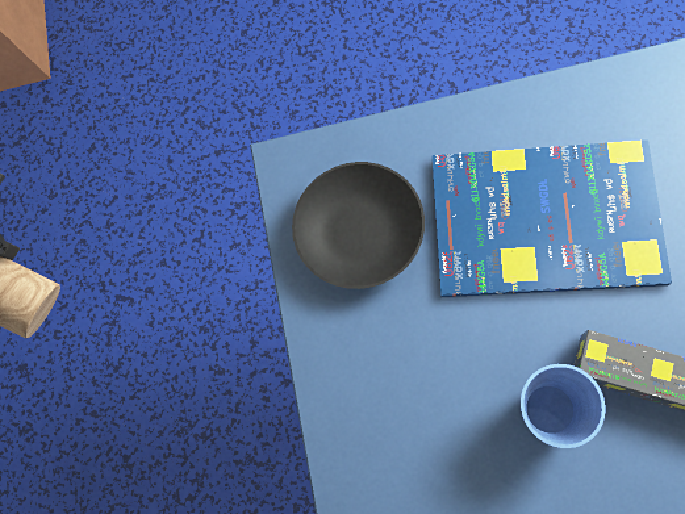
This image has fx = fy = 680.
estimated 3D distance, the surface at [638, 355] to the surface at [412, 93] = 1.00 m
distance camera to the cylinder at pixel [3, 292] = 0.46 m
closest to lens, the cup at pixel [563, 405] or the surface at [412, 93] = The cup at pixel [563, 405]
the book at pixel [548, 220] distance from viewpoint = 0.72 m
closest between the surface at [168, 129] and the surface at [371, 281] = The surface at [371, 281]
the surface at [187, 509]/the surface at [502, 481] closer to camera = The surface at [502, 481]
true distance the cylinder at pixel [3, 292] to the cup at pixel [563, 405] = 0.51 m
